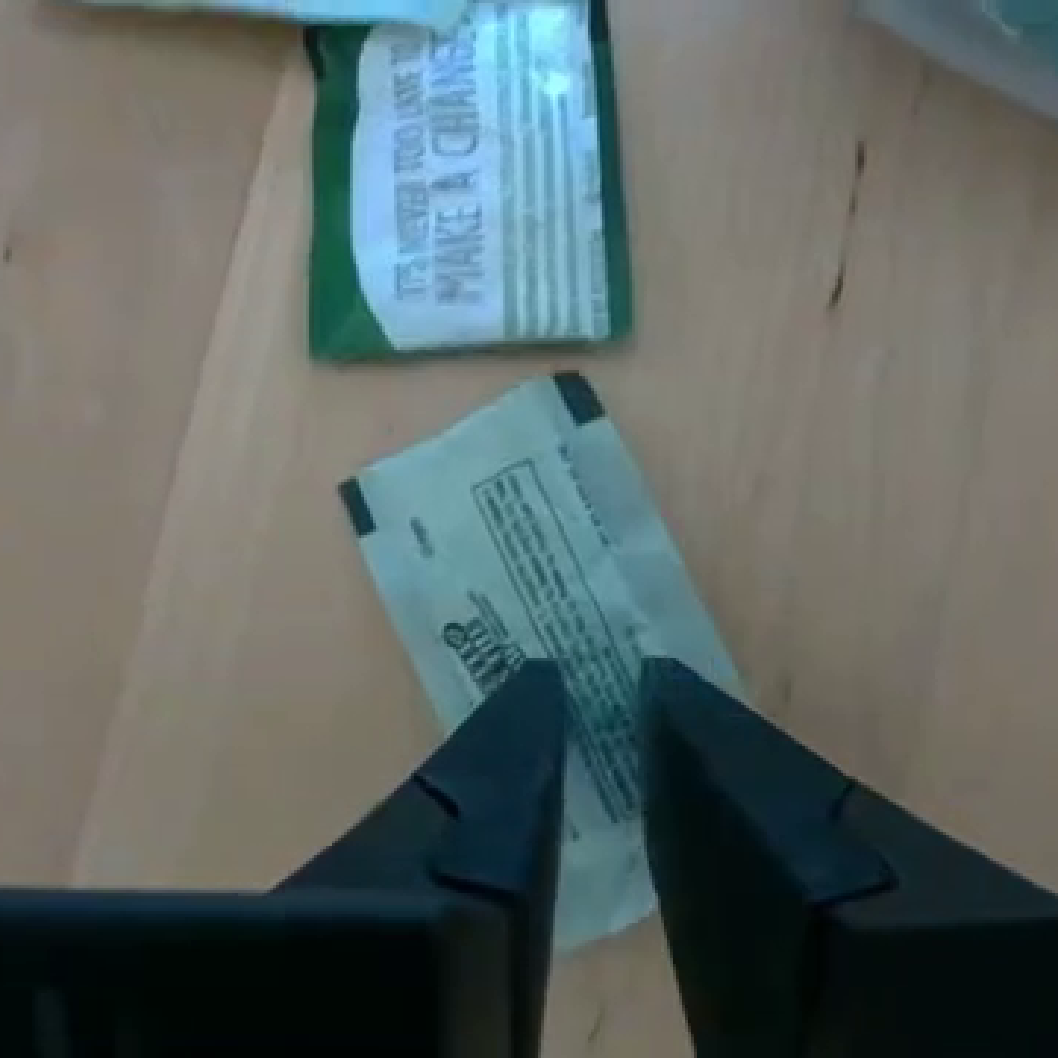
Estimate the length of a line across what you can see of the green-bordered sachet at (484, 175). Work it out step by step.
Actual span ≈ 3.8 cm
Edges: (313, 188), (618, 166)
Span in pixels = sqrt((618 - 313)^2 + (188 - 166)^2) = 306 px
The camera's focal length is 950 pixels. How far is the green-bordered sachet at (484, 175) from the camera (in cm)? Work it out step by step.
Depth = focal length * actual span / span in pixels = 950 * 3.8 / 306 = 11.8 cm
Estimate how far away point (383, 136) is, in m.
0.119
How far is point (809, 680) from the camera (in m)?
0.110
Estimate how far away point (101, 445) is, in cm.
12.2
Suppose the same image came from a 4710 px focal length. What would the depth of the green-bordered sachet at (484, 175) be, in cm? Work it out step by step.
Depth = focal length * actual span / span in pixels = 4710 * 3.8 / 306 = 58.5 cm
